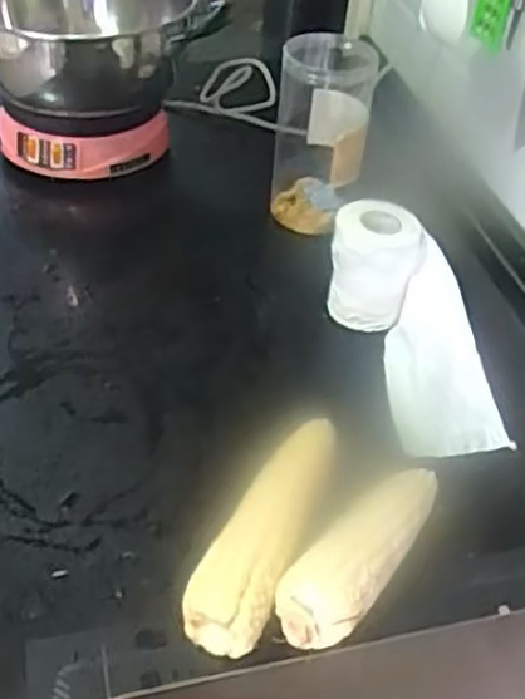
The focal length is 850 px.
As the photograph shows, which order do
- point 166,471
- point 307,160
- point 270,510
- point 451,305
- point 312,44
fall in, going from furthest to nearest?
point 307,160 > point 312,44 > point 451,305 > point 166,471 > point 270,510

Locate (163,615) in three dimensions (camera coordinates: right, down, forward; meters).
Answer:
(-0.067, 0.182, 0.608)

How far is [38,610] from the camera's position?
61.3 cm

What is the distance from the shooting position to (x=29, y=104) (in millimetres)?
941

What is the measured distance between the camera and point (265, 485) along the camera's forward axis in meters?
0.645

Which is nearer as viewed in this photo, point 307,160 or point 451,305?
point 451,305

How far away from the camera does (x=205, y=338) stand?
0.820m

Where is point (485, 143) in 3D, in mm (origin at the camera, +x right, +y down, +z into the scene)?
(251, -232, 938)

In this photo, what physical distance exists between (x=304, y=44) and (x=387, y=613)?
1.874ft

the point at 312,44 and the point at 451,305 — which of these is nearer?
the point at 451,305

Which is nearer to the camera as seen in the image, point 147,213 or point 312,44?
point 312,44

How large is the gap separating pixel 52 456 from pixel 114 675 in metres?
0.197

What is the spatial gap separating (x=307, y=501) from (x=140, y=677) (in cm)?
16.4

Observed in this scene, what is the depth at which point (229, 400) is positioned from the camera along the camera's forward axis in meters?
0.765

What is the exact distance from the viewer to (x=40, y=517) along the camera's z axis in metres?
0.665

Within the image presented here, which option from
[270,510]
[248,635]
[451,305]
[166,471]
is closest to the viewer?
[248,635]

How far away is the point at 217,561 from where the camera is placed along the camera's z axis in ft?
1.920

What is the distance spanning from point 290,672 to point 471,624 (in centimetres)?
13.0

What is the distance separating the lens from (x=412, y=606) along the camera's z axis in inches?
24.28

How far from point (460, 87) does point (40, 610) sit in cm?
74.9

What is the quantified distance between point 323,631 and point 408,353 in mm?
315

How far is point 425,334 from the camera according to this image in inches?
31.44

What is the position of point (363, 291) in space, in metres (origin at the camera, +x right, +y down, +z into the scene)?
(0.098, -0.056, 0.820)
